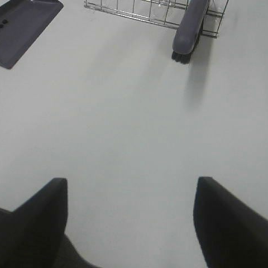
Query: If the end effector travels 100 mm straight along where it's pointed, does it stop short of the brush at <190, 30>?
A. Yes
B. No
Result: A
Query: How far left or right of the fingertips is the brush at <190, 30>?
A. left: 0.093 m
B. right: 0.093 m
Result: B
